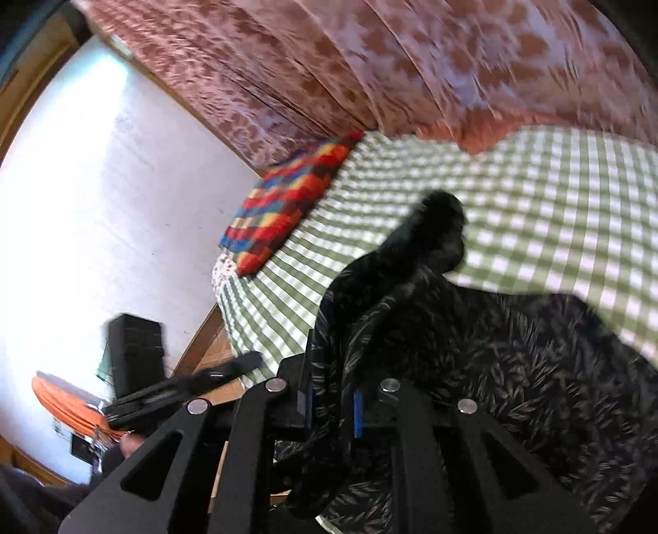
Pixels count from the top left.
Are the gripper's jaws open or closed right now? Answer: They look closed on the dark fabric
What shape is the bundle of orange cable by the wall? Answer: A rounded coil
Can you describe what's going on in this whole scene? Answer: A black gripper is holding up a piece of black fabric with a pale leaf pattern over a bed or similar surface covered in green and white checks. A colourful checked cloth item lies near the edge, and a brownish-pink patterned fabric is bunched up behind it. Off to the side are a pale wall, a coil of orange cable and a second black device near someone's hand.
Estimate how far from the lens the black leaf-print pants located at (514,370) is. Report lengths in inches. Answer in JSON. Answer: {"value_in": 5.3}
